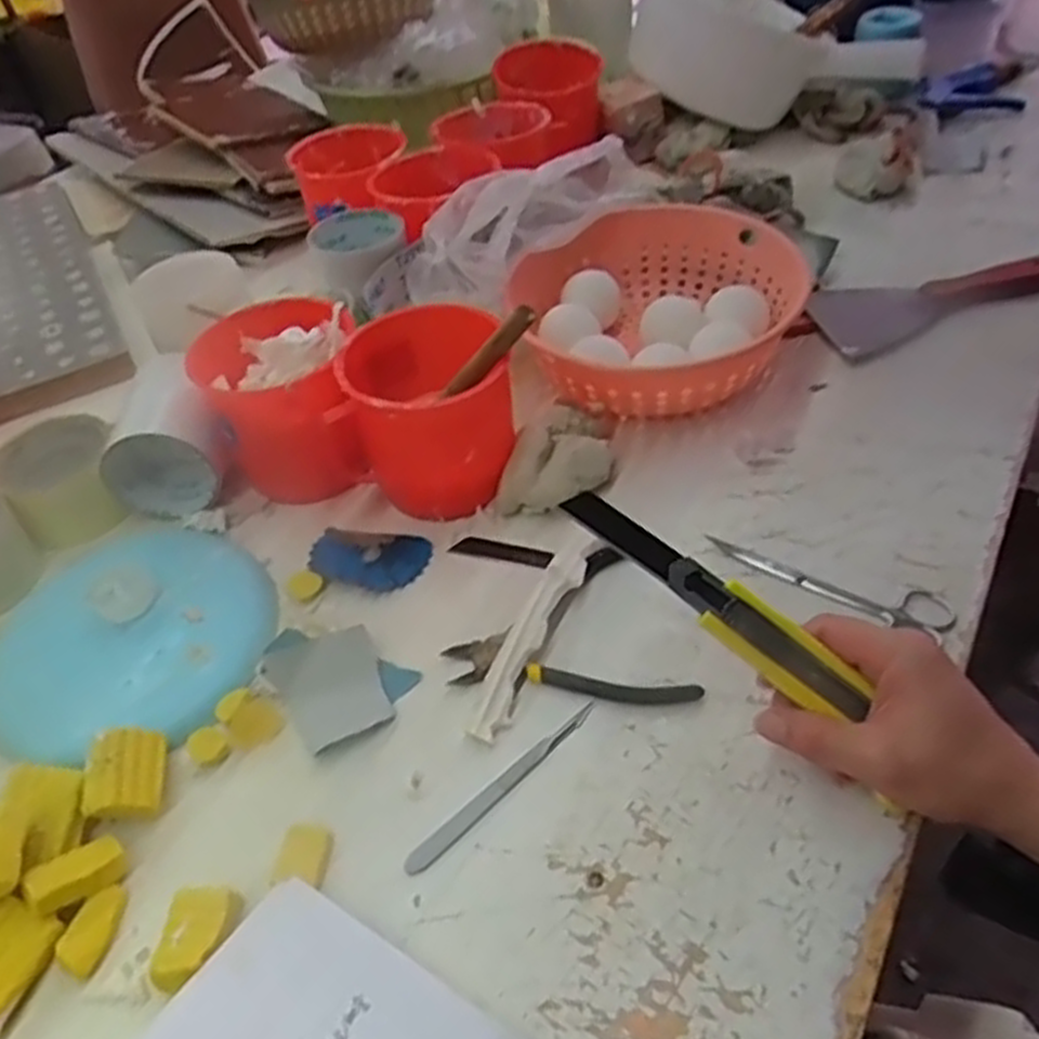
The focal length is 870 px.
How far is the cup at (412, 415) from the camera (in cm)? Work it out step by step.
Edges: (428, 303), (427, 519)
Actual size ≈ 15.2 cm
Size in the image = sqrt((428 - 427)^2 + (519 - 303)^2) = 216 px
Distance from the camera = focal length * actual size / size in the image = 870 * 15.2 / 216 = 61.2 cm
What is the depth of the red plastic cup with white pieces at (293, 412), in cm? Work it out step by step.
Edges: (253, 303), (297, 504)
Actual size ≈ 15.2 cm
Size in the image = sqrt((297 - 253)^2 + (504 - 303)^2) = 206 px
Distance from the camera = focal length * actual size / size in the image = 870 * 15.2 / 206 = 64.2 cm
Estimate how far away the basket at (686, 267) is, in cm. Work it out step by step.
Edges: (507, 291), (811, 291)
Actual size ≈ 24.9 cm
Size in the image = 811 - 507 = 304 px
Distance from the camera = focal length * actual size / size in the image = 870 * 24.9 / 304 = 71.3 cm
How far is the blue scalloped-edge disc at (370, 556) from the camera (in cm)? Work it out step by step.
Edges: (309, 555), (427, 566)
Actual size ≈ 8.1 cm
Size in the image = sqrt((427 - 309)^2 + (566 - 555)^2) = 119 px
Distance from the camera = focal length * actual size / size in the image = 870 * 8.1 / 119 = 59.2 cm
